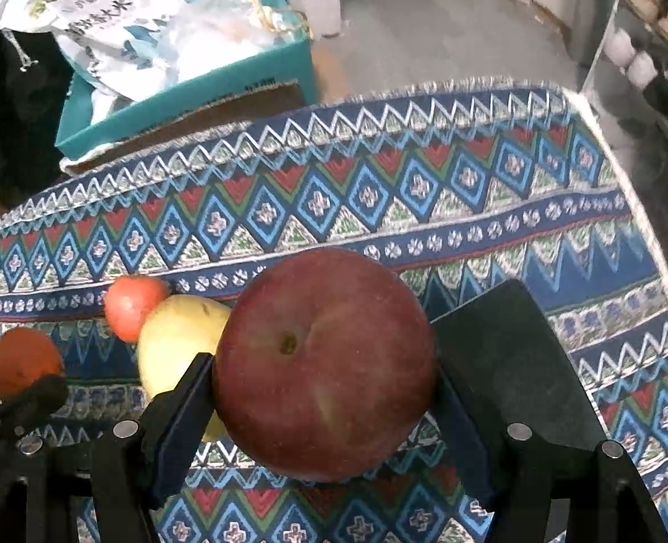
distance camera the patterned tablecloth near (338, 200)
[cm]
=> approx. 23.8 cm
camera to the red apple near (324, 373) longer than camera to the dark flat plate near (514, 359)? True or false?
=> false
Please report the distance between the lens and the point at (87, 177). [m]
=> approx. 0.249 m
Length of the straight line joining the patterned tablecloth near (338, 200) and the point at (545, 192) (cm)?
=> approx. 14.9 cm
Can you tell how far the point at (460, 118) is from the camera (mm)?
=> approx. 239 mm
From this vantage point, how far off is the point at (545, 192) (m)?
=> approx. 0.211 m
